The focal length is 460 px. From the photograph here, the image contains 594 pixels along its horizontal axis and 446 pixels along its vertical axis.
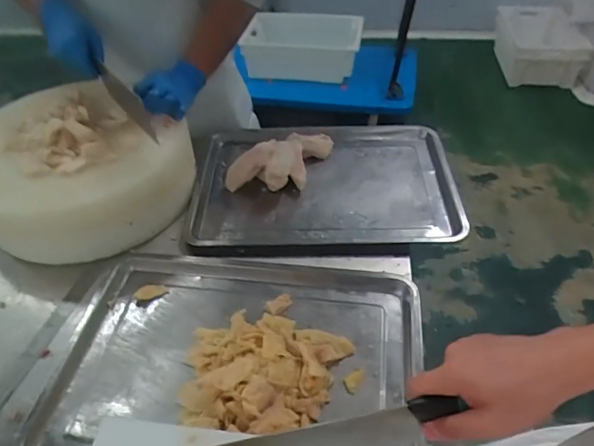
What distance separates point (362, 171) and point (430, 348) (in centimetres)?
80.4

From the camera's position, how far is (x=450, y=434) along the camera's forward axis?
1.223 ft

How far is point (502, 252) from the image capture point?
1.814 metres

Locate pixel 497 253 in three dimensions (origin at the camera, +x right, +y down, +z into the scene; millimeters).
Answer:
(792, 121, 1811)

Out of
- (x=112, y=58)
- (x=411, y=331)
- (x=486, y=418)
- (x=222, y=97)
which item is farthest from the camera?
(x=222, y=97)

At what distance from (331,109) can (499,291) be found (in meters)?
1.625

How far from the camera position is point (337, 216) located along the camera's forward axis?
0.827 meters

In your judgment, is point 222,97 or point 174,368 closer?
point 174,368

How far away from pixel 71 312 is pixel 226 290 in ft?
0.771

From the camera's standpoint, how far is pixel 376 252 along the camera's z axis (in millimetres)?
769

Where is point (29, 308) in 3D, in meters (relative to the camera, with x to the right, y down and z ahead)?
(-0.414, 0.132, 0.710)

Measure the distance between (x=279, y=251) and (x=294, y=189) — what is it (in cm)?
16.0

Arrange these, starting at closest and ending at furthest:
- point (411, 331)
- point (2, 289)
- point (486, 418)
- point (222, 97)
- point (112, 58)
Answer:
point (486, 418)
point (411, 331)
point (2, 289)
point (112, 58)
point (222, 97)

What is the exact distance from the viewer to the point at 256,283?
72.0 centimetres

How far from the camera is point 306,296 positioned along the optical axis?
2.307 ft

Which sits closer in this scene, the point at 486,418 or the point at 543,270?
the point at 486,418

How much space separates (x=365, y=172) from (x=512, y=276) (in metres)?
1.088

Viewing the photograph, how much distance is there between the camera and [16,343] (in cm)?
67.7

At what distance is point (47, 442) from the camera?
0.567 m

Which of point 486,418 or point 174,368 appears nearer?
point 486,418

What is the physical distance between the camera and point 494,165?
7.599ft

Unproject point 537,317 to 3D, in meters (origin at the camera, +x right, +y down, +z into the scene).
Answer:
(0.848, 0.332, 1.618)

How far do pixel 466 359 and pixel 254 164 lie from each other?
565 millimetres
